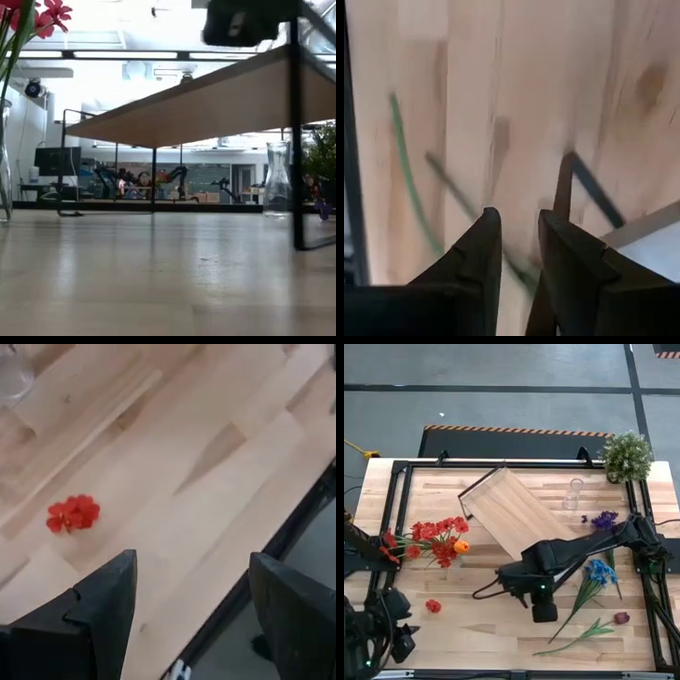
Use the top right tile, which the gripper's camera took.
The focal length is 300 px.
**Question:** How far off is the thin green stem at x=407, y=177 from the hand's fingertips (m)? Digits only.
**Answer:** 0.207

